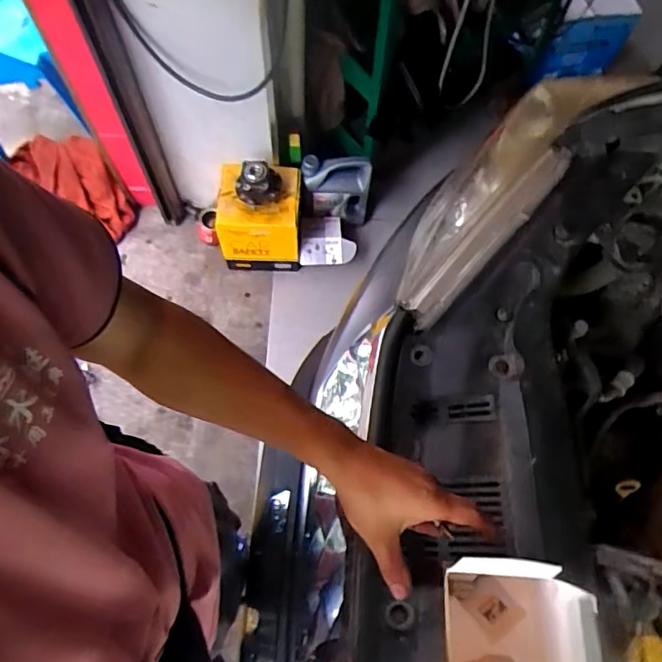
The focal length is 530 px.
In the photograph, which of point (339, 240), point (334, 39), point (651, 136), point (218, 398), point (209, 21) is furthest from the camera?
point (339, 240)

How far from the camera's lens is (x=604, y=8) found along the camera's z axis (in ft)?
5.091

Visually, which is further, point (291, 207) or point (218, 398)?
point (291, 207)

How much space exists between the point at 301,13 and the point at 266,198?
434 millimetres

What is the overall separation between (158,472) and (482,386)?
373 mm

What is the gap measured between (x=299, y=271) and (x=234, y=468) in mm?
608

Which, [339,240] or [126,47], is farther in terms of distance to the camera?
[339,240]

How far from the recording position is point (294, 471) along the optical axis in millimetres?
804

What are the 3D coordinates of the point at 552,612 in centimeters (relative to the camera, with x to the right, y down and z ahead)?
(16.1, 20.5, 38.3)

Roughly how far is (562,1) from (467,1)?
1.186ft

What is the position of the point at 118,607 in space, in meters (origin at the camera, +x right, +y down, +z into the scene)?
(-0.151, 0.198, 0.376)

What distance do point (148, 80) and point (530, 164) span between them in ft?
2.773

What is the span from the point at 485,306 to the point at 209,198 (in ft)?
3.609

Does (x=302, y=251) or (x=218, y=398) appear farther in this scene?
(x=302, y=251)

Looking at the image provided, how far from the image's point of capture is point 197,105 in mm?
1174

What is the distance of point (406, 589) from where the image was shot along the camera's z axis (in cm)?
43.3

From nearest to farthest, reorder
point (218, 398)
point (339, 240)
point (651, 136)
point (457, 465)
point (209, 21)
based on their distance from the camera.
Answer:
point (218, 398) < point (457, 465) < point (651, 136) < point (209, 21) < point (339, 240)

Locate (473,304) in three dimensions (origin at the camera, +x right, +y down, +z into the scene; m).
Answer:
(0.171, -0.031, 0.633)

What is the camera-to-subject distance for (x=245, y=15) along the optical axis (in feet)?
3.193

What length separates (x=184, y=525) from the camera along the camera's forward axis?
564 mm

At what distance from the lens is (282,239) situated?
1.422m

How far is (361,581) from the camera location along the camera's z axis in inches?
21.63

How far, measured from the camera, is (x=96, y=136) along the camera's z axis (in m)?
1.379
